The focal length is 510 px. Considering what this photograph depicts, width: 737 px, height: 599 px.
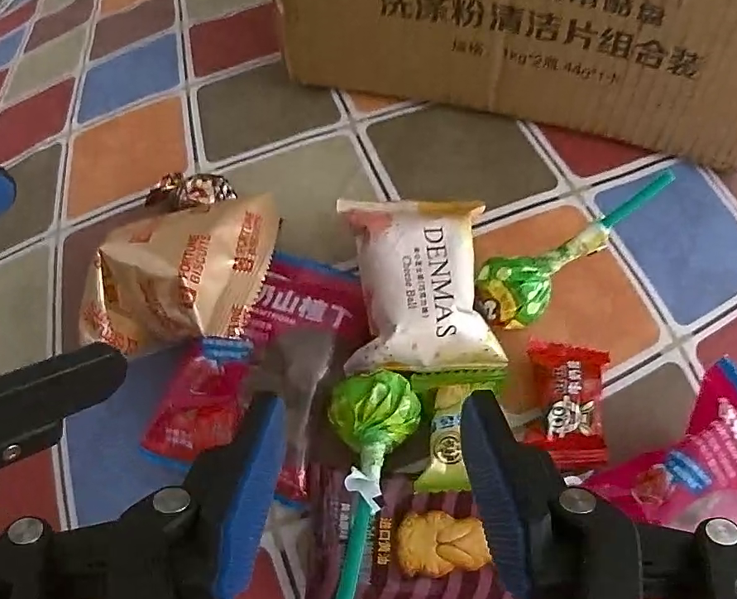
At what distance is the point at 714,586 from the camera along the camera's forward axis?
5.3cm

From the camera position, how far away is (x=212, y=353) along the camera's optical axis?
6.07 inches

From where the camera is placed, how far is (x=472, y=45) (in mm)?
187

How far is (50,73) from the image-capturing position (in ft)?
0.940

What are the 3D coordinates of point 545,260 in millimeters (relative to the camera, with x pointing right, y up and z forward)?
(56, 12, 155)

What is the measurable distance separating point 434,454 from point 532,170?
0.425 ft

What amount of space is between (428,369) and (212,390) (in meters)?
0.066

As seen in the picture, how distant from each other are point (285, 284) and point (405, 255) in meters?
0.043

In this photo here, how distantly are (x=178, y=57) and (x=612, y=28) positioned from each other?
243mm

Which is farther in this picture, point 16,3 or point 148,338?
point 16,3

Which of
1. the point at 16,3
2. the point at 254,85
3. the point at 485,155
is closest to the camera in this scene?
the point at 485,155

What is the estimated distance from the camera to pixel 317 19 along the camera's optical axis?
196 millimetres

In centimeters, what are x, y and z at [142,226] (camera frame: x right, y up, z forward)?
(-7.2, 2.3, 15.1)

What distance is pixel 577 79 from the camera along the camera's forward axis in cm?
18.4

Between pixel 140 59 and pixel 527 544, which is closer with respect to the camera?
pixel 527 544

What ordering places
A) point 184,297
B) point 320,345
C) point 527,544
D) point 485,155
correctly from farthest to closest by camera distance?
point 485,155, point 320,345, point 184,297, point 527,544

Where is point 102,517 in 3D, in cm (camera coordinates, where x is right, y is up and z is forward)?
(-9.0, -7.5, 14.5)

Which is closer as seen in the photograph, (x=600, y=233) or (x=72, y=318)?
(x=600, y=233)

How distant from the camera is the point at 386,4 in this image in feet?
0.594

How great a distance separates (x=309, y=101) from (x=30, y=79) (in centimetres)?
23.4

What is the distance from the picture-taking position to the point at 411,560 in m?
0.126

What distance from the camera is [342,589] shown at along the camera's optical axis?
122 mm

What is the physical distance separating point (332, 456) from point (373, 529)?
25 mm
